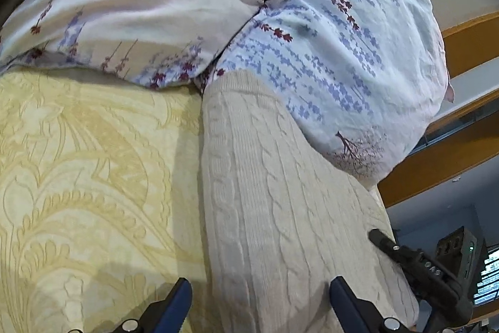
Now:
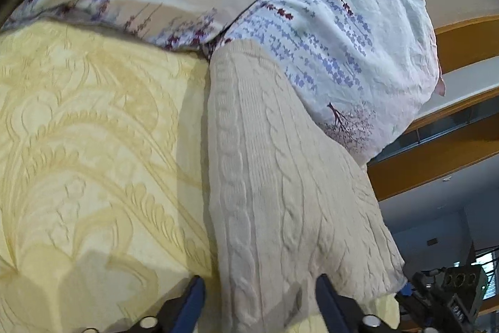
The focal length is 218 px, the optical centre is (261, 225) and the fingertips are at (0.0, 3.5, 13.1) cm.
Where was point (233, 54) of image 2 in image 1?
[226, 94]
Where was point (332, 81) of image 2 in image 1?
[340, 108]
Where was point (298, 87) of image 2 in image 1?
[303, 119]
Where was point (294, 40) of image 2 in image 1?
[296, 65]
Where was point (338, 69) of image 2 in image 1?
[346, 94]
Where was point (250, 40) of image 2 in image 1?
[245, 71]
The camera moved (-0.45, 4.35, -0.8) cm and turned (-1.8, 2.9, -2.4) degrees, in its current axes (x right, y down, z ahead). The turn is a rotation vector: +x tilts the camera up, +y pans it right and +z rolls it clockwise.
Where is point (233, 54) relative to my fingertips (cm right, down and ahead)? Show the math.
Same point in image 1: (226, 94)
Lens distortion: too large to triangulate
Estimated depth ≈ 15.3 cm
Right of the camera ≈ -2.6 cm
Down from the camera ≈ -15.6 cm
Offset = (right, down, depth) − fingertips = (-2.6, -15.6, 15.3) − (0.0, 3.5, 13.1) = (-2.6, -19.1, 2.2) cm
Between the fingers? no
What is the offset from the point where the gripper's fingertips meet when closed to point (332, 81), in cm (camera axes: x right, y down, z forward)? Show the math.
Same point in image 1: (340, 108)
Lens distortion: too large to triangulate
Estimated depth ≈ 21.9 cm
Right of the camera ≈ 8.8 cm
Down from the camera ≈ -17.9 cm
Offset = (right, down, depth) − fingertips = (8.8, -17.9, 21.9) − (0.0, 3.5, 13.1) = (8.8, -21.4, 8.8) cm
Between the fingers? no
